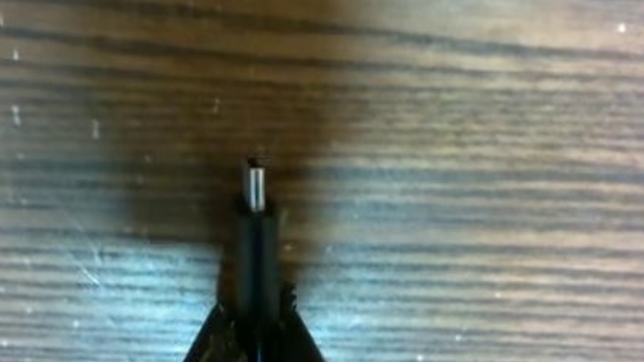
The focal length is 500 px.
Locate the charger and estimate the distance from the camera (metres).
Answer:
[256, 258], 0.089 metres

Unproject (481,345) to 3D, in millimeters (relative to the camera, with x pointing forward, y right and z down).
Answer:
(113, 34, 35)

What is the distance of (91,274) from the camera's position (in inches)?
3.61

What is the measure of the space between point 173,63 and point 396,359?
78 mm

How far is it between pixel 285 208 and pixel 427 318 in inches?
1.58

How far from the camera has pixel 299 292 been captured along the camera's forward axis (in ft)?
0.327

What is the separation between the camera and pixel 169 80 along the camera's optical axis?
0.253 feet

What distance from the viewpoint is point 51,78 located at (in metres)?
0.074

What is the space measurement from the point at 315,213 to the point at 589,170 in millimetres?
50

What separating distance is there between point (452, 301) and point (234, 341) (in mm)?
49

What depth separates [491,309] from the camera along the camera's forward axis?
108 millimetres

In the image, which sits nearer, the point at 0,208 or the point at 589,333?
the point at 0,208

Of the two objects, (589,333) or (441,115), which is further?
(589,333)

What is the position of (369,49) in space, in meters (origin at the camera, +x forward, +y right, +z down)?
(0.080, 0.007, -0.021)

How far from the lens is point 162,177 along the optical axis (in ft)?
0.278

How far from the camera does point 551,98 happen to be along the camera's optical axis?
88 mm

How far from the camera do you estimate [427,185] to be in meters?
0.093

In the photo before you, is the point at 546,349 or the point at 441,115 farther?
the point at 546,349
